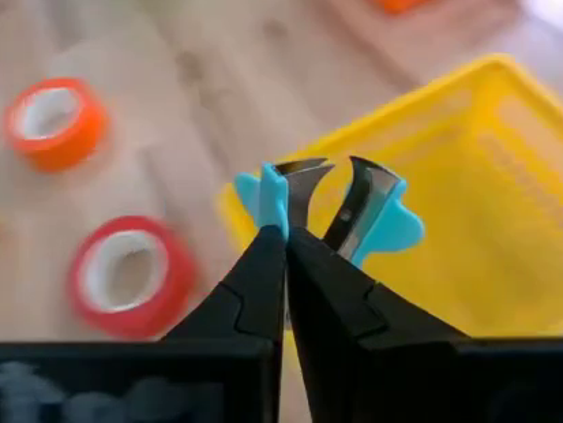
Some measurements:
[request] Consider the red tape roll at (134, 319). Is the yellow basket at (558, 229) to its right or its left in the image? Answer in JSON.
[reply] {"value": "right"}
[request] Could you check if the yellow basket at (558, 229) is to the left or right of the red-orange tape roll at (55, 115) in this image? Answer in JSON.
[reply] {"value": "right"}
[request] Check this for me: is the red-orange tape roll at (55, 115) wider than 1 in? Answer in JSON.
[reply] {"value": true}
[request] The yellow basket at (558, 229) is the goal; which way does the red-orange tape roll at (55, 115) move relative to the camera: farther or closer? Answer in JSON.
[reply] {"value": "closer"}
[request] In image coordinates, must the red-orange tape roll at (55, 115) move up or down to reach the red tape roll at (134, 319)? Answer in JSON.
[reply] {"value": "down"}
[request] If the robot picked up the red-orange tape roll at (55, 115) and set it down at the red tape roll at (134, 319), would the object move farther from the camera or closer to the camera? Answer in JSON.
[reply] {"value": "closer"}
